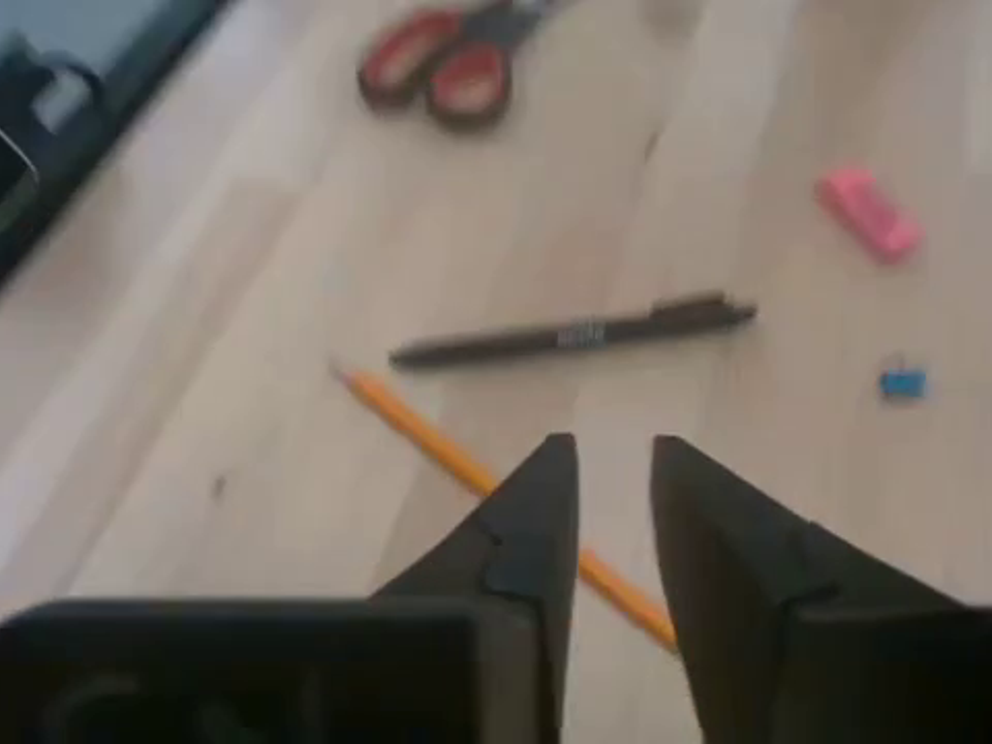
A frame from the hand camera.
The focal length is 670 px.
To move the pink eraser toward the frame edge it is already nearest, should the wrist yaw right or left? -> Left
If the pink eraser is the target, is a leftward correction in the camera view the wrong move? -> Yes
